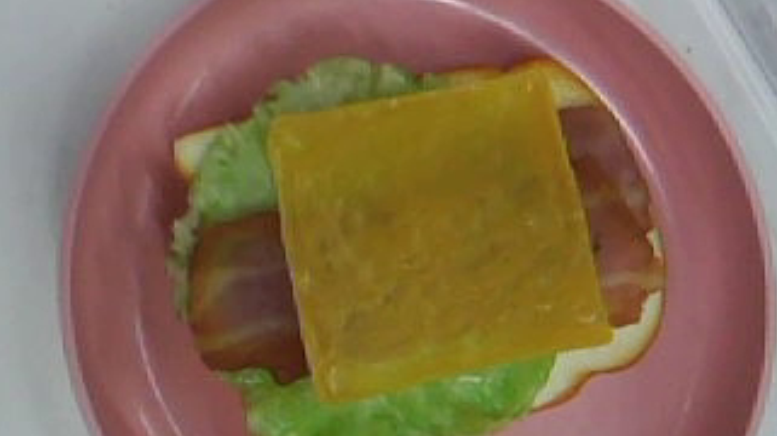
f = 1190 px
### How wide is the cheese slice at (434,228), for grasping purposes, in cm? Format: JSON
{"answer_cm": 8.6}

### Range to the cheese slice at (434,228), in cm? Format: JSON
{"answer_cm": 33.8}

